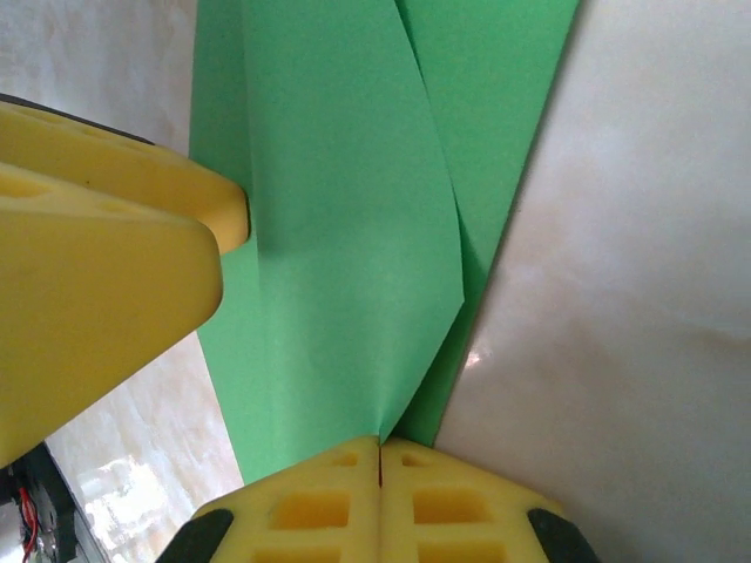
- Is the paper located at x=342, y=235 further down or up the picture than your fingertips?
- Up
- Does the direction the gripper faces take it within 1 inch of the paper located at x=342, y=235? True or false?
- False
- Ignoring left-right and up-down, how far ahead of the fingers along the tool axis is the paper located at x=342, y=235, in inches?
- ~0.6 inches
